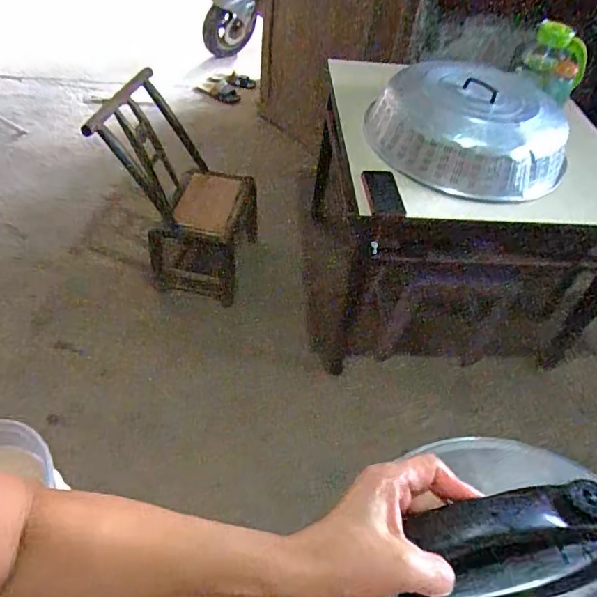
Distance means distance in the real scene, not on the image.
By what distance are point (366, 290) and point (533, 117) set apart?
2.066 ft

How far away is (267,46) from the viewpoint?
2066 millimetres

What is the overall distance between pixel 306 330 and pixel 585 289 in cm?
84.5

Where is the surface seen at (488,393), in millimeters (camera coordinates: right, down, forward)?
(671, 332, 1737)

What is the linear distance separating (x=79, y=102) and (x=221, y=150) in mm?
719

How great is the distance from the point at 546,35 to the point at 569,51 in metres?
0.077

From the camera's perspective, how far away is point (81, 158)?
2.121 metres

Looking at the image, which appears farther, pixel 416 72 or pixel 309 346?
pixel 309 346

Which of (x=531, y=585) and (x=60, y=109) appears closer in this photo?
(x=531, y=585)

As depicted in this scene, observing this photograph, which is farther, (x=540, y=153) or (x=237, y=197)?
(x=237, y=197)

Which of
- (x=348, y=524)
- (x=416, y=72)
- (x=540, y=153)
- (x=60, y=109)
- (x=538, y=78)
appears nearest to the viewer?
(x=348, y=524)

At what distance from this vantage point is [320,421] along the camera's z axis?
1.739m

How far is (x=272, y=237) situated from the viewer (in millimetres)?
1542

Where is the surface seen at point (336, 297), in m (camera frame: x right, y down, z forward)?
(0.116, -0.003, 1.507)

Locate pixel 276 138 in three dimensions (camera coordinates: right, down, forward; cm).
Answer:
(-11.6, -84.2, 254.5)

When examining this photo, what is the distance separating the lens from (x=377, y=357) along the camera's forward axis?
164.2cm

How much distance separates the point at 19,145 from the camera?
6.671 feet

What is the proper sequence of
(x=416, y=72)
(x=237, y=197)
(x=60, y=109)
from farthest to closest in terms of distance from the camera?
(x=60, y=109) > (x=237, y=197) > (x=416, y=72)

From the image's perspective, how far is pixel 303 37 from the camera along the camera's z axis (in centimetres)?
202.6

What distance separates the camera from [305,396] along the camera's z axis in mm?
1694

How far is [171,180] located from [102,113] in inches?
11.98

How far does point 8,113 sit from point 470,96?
2.071 m

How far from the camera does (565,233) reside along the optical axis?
121.7 cm
